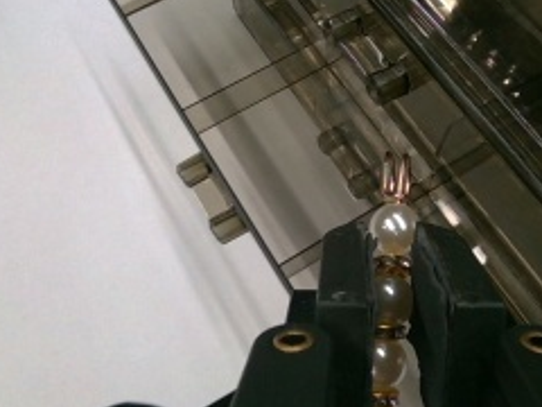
Find out if pixel (x=12, y=163) is farther than 100 mm from the camera yep
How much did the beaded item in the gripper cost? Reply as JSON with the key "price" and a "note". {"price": null, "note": "The photo can't show what the beaded item cost."}
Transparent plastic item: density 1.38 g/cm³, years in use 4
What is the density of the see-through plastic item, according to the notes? The notes give its density as 1.38 g/cm³.
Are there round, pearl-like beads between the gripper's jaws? Yes, there are.
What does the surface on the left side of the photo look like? It is a plain, pale white or light grey surface.
